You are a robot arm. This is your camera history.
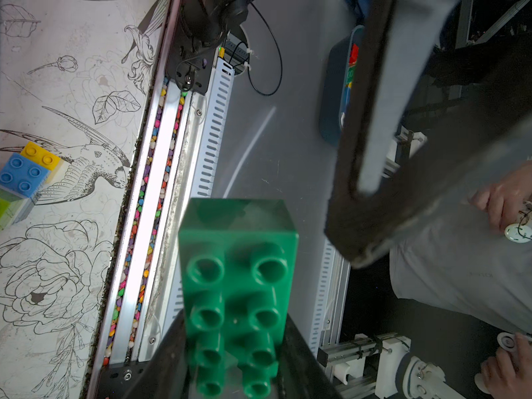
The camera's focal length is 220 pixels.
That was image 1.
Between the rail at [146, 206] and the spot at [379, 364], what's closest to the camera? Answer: I'd say the rail at [146, 206].
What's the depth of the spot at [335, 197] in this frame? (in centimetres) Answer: Estimated at 6.6 centimeters.
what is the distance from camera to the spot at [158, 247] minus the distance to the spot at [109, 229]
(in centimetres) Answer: 4.4 centimeters more distance.
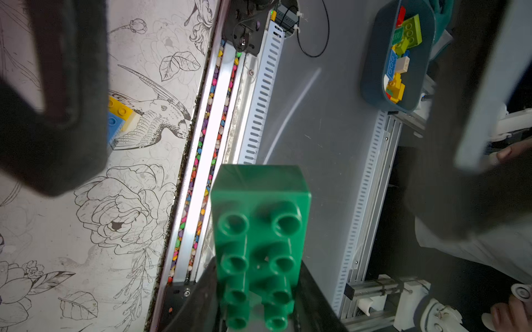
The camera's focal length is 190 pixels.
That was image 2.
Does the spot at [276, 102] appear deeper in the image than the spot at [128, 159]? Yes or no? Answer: yes
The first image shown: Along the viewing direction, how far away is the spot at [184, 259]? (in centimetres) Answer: Roughly 5.9 centimeters.
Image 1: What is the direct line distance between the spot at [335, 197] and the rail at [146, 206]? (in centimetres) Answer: It's about 32.6 centimeters.
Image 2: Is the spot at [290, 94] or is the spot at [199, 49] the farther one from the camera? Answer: the spot at [290, 94]
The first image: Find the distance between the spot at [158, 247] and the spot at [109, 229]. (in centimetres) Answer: I get 7.5 centimeters.
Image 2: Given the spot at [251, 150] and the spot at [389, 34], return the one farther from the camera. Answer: My answer is the spot at [389, 34].
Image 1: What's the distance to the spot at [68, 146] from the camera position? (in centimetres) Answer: Roughly 25.7 centimeters.
